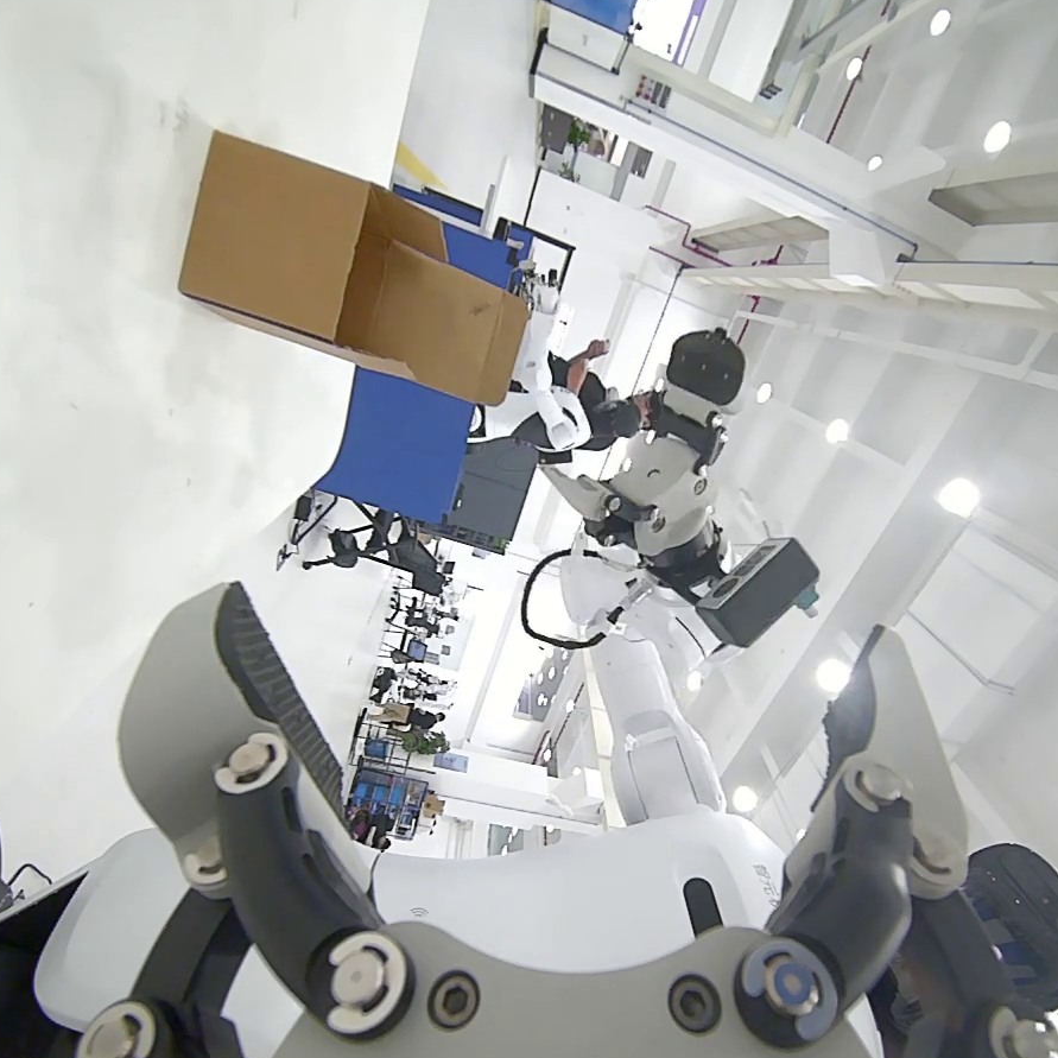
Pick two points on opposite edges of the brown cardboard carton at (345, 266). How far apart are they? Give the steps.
Physical span: about 20.2 cm
Endpoints: (193, 214), (524, 327)
Span in the image = sqrt((524 - 193)^2 + (327 - 214)^2) = 350 px
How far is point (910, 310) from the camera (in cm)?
545.6
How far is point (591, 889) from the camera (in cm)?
46.9
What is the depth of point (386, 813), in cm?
645.4
